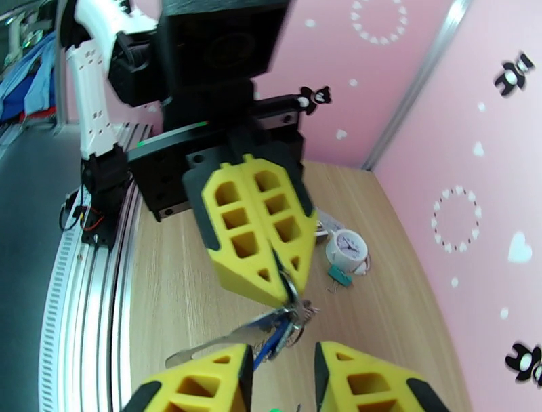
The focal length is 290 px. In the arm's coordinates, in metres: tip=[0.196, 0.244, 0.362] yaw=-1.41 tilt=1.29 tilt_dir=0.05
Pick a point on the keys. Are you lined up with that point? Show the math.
Keys: at (293, 317)
Going straight down, the gripper lands at: (197, 409)
Error right in the image: about 0.008 m
Error up in the image: about 0.021 m
Image right, in the arm's axes = (cos(yaw), sin(yaw)) = (cos(-1.41), sin(-1.41)) = (0.160, -0.987)
Image up, in the arm's axes = (-sin(yaw), cos(yaw)) = (0.987, 0.160)
Move = error right * image right + error up * image up = 0.008 * (0.160, -0.987) + 0.021 * (0.987, 0.160) = (0.022, -0.005) m
Target = tip + move = (0.196, 0.244) + (0.022, -0.005) = (0.218, 0.239) m
Distance to move = sqrt(0.022^2 + (-0.005)^2) = 0.023 m
Lined up (within 0.02 m)? 0.023 >= 0.02, so no
